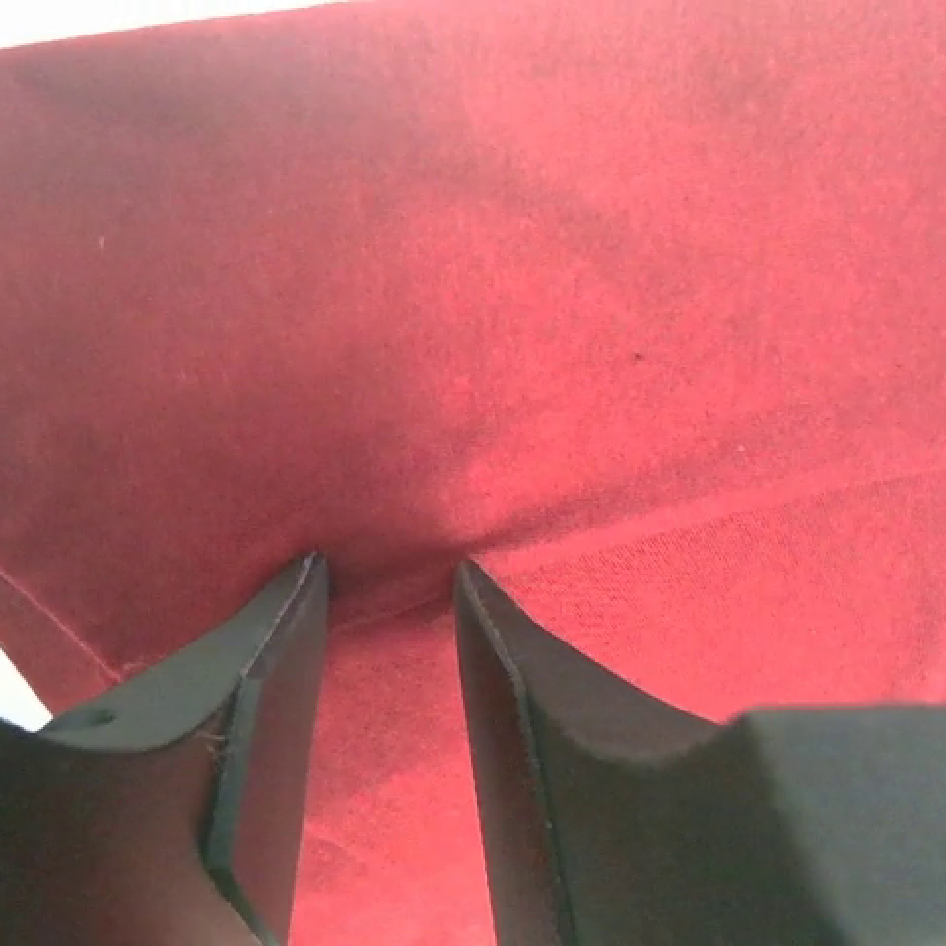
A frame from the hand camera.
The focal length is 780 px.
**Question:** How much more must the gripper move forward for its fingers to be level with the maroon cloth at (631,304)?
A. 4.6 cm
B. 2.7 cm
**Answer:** B

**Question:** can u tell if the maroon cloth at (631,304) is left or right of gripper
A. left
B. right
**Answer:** B

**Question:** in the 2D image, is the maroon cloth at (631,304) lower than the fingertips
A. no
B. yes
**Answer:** A

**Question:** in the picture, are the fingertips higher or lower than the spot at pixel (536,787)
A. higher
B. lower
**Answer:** A

